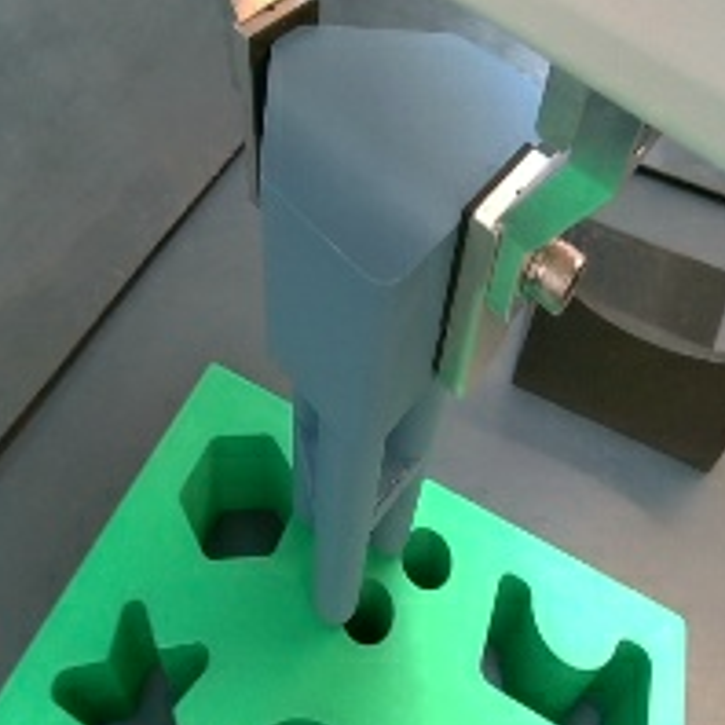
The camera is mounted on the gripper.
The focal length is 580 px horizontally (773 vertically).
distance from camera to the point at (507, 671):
267 millimetres.
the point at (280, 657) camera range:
217 millimetres.
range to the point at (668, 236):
468 millimetres.
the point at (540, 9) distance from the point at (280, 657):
194 millimetres.
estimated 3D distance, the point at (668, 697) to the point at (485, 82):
192 millimetres.
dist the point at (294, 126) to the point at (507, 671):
218 millimetres.
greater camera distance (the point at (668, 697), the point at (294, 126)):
The point at (668, 697).
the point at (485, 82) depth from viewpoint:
143 millimetres.
